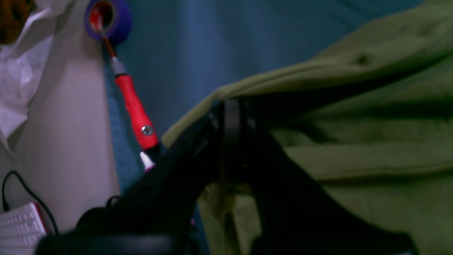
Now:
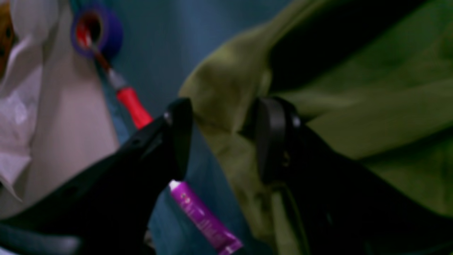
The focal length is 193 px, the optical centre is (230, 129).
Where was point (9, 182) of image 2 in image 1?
[4, 136]
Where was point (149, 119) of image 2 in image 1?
[139, 106]
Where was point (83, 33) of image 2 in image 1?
[96, 17]
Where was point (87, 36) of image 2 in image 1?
[99, 20]
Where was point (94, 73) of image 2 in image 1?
[99, 54]
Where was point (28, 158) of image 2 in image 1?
[25, 117]
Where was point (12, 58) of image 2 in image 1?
[28, 24]
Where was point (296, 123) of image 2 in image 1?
moved
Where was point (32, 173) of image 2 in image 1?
[26, 131]
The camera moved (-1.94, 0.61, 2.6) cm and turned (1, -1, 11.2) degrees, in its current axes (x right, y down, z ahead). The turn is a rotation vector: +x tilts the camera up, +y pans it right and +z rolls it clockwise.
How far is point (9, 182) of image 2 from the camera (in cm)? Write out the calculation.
In image 1: (4, 136)
Lens distortion: too large to triangulate
Depth by eye ≈ 23.3 cm
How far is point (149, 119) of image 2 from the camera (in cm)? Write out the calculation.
In image 1: (139, 106)
Lens distortion: small
Without the rotation = (139, 106) rotated by (-1, 1, -11.2) degrees = (141, 127)
Disparity in x = 141 − 149 = -8 px, too small to triangulate
Depth by eye ≈ 16.1 cm
